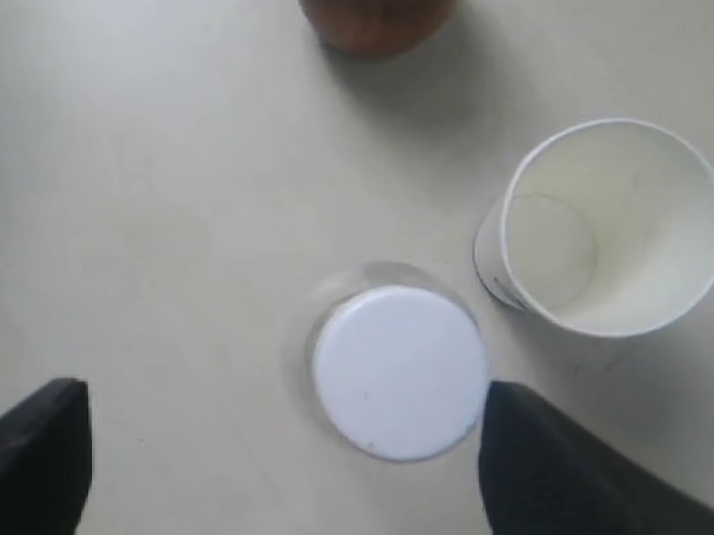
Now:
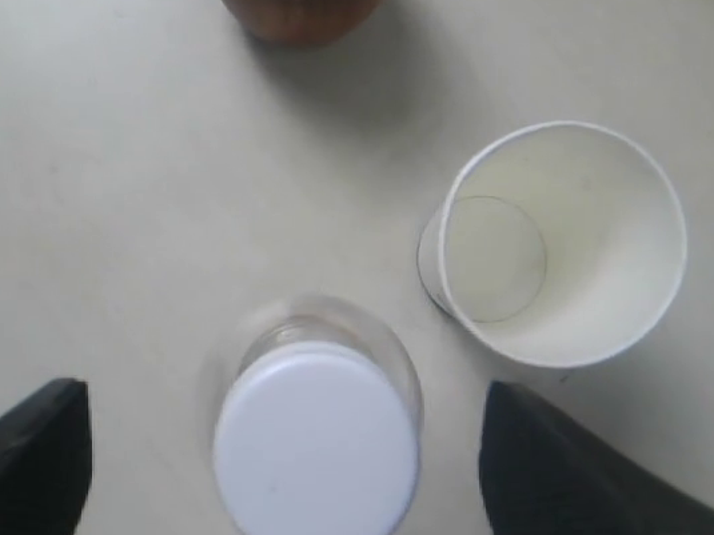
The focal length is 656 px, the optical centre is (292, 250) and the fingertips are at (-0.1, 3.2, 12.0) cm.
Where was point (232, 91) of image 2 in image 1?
[309, 96]
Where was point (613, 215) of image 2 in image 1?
[662, 210]
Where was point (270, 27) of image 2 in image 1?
[349, 36]
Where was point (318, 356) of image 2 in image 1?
[402, 290]
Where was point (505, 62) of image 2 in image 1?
[562, 71]
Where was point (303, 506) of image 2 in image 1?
[390, 410]
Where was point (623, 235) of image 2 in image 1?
[672, 228]
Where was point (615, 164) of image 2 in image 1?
[666, 160]
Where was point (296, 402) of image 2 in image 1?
[383, 328]
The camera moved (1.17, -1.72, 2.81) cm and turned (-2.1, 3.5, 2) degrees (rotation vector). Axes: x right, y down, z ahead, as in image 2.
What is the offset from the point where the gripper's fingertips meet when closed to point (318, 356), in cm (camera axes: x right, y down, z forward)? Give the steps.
In image 1: (402, 290)
Lens distortion: small
With the camera's turn undone = (402, 290) rotated by (2.1, -3.5, -2) degrees = (362, 263)
Parallax in y = 263 - 356 = -93 px
Pixels from centre = 263 - 250 = 13 px
Depth = (focal length * move down - pixels from centre * move ahead) / parallax = (656 * (-1.72) - 13 * 2.81) / (-93) = (-1128.32 - 36.53) / (-93) = -1164.85 / (-93) = 12.5 cm
Right of the camera = (x - centre x) * depth / focal length = (318 - 292) * 12.5 / 656 = 0.5 cm
Down from the camera = (y - centre y) * depth / focal length = (356 - 250) * 12.5 / 656 = 2.0 cm
Offset = (right, down, depth) - fingertips = (0.5, 2.0, 12.5) - (-0.1, 3.2, 12.0) = (0.6, -1.2, 0.5) cm
Is that point where the fingertips would close? maybe
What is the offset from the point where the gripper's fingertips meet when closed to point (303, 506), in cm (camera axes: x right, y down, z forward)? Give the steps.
In image 1: (390, 410)
Lens distortion: small
With the camera's turn undone = (390, 410) rotated by (2.1, -3.5, -2) degrees = (354, 381)
Parallax in y = 381 - 506 = -125 px
Pixels from centre = 381 - 250 = 131 px
Depth = (focal length * move down - pixels from centre * move ahead) / parallax = (656 * (-1.72) - 131 * 2.81) / (-125) = (-1128.32 - 368.11) / (-125) = -1496.43 / (-125) = 12.0 cm
Right of the camera = (x - centre x) * depth / focal length = (303 - 292) * 12.0 / 656 = 0.2 cm
Down from the camera = (y - centre y) * depth / focal length = (506 - 250) * 12.0 / 656 = 4.7 cm
Offset = (right, down, depth) - fingertips = (0.2, 4.7, 12.0) - (-0.1, 3.2, 12.0) = (0.3, 1.5, 0.0) cm
Is that point where the fingertips would close? maybe
